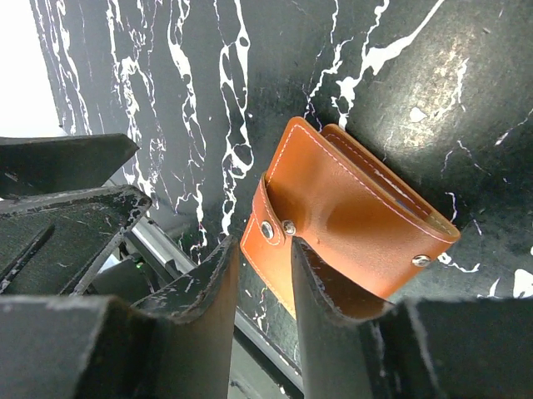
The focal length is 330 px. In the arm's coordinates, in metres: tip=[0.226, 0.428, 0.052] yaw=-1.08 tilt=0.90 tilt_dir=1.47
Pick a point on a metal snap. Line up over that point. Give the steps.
Metal snap: pixel (267, 230)
Spot straight below the gripper: (283, 236)
Gap right in the picture ≈ -0.012 m
Gap up in the picture ≈ -0.001 m
Picture right, in the arm's axes = (cos(yaw), sin(yaw)) = (cos(-1.08), sin(-1.08)) = (0.471, -0.882)
Picture up, in the arm's axes = (-sin(yaw), cos(yaw)) = (0.882, 0.471)
Move = gap right * picture right + gap up * picture up = -0.012 * (0.471, -0.882) + (-0.001) * (0.882, 0.471) = (-0.007, 0.010) m
Target = tip + move = (0.226, 0.428) + (-0.007, 0.010) = (0.219, 0.438) m
Length of the move = sqrt((-0.007)^2 + 0.010^2) = 0.012 m
Lined up to begin with (within 0.02 m)? 0.012 < 0.02, so yes
